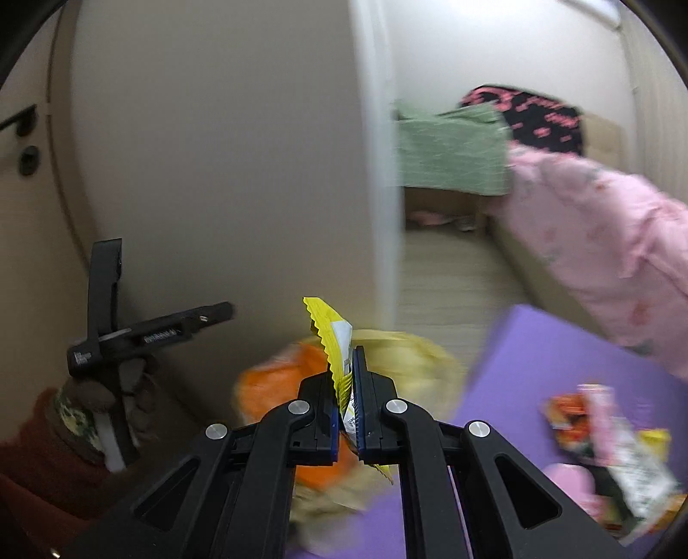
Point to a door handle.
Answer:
[19,118]

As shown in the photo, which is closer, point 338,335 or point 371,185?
point 338,335

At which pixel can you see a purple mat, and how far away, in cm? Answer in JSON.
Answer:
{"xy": [551, 357], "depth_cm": 27.8}

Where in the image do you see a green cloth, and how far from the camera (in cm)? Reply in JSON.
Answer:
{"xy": [452, 151], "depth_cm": 134.7}

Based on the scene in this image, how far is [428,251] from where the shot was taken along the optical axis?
1.60m

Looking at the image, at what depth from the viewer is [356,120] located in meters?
0.20

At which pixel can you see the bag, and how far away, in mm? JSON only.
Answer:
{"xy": [413, 353], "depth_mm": 296}

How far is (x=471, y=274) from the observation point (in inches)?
52.43

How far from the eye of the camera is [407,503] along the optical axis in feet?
0.15

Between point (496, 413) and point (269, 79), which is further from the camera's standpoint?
point (496, 413)

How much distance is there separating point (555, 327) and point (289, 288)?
1.324ft

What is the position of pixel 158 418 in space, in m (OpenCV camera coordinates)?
(-0.456, 0.317, 0.480)

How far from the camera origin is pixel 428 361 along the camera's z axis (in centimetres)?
28.8

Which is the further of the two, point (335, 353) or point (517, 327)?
point (517, 327)

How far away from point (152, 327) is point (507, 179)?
166.7cm

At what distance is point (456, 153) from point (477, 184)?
0.22 meters

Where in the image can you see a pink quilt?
(602,232)

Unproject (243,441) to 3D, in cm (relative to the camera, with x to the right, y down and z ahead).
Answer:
(-3.2, 4.8, 7.0)

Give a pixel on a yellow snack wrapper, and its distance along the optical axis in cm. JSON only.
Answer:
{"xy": [331, 331], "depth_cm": 11.2}

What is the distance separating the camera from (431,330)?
41.96 inches

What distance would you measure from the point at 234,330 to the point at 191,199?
211mm

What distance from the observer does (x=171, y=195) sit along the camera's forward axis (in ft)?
0.89

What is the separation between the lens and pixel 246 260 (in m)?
0.31
